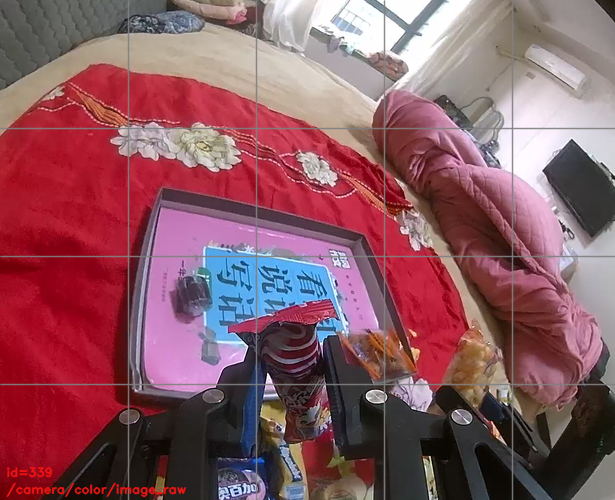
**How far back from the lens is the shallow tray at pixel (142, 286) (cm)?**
22.1 cm

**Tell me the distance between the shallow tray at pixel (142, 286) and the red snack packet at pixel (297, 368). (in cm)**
19.1 cm

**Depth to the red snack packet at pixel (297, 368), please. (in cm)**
9.6 cm

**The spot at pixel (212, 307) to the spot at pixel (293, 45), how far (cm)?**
252.7 cm

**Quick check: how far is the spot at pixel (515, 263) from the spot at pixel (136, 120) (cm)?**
90.1 cm

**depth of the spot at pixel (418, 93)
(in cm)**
258.7 cm

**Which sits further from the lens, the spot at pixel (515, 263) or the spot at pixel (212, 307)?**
the spot at pixel (515, 263)

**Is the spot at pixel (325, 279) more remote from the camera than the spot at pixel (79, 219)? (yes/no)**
yes

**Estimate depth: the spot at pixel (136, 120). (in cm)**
35.9 cm

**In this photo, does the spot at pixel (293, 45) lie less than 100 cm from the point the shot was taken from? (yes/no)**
no

